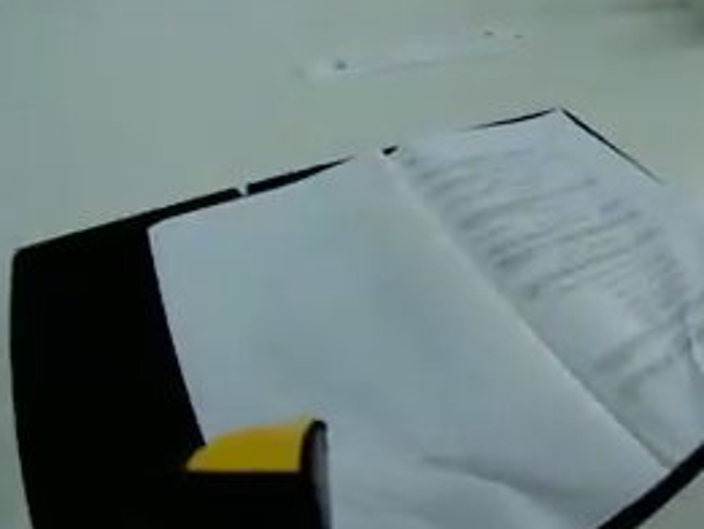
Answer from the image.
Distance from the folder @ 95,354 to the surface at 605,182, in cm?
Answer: About 38.0 cm.
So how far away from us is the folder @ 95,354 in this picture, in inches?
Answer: About 12.2 in.
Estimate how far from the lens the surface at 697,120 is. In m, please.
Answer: About 0.487 m.
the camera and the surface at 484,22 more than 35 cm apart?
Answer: Yep.
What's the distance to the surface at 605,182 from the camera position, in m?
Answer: About 0.402 m.
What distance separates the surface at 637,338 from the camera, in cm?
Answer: About 29.4 cm.
